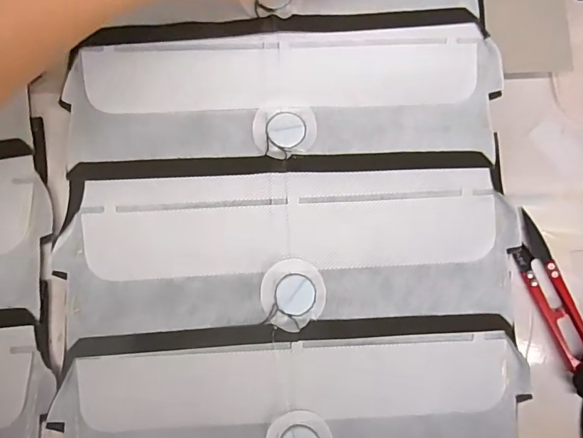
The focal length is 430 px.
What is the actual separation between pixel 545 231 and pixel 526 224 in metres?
0.013

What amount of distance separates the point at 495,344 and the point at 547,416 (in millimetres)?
71

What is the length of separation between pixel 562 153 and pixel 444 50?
105mm

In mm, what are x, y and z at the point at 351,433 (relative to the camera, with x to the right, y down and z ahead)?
(31, 111, 224)

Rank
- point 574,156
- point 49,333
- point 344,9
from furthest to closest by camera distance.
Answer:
1. point 574,156
2. point 344,9
3. point 49,333

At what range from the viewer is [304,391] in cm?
22.5

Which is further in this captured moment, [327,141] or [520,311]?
[520,311]

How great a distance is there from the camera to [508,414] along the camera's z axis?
0.753 feet

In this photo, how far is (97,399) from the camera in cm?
21.8

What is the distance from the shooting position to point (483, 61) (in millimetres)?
250

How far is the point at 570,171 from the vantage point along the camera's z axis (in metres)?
0.277

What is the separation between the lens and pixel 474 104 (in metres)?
0.247

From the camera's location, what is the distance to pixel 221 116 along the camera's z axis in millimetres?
242

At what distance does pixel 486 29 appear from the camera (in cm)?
25.3

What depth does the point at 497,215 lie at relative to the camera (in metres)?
0.240

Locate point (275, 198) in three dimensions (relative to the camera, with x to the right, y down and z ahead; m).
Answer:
(-0.009, -0.012, 0.238)

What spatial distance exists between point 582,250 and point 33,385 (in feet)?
1.061

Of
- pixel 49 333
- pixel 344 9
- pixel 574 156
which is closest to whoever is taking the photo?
pixel 49 333

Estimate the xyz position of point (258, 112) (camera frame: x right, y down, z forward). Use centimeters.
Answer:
(-1.8, -5.9, 24.1)

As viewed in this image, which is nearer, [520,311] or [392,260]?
[392,260]

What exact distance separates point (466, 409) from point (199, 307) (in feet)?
0.493

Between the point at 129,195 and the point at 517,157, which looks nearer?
the point at 129,195

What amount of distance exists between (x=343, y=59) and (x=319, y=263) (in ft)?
0.382
